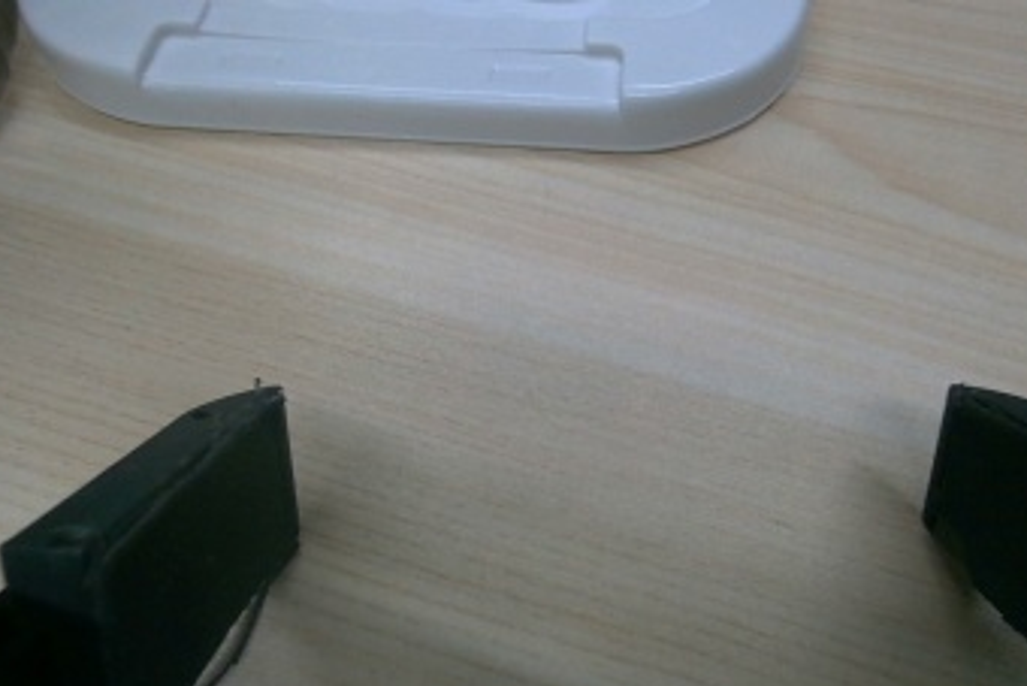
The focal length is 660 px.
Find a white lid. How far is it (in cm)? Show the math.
Location: (412, 67)
Edge pixels: (58, 77), (795, 77)
Size in the image = 795 - 58 = 737 px
Actual size ≈ 15.1 cm
Depth = focal length * actual size / size in the image = 660 * 15.1 / 737 = 13.5 cm
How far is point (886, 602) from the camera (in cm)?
9.3
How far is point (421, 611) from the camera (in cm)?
9.3
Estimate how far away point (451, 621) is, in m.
0.092
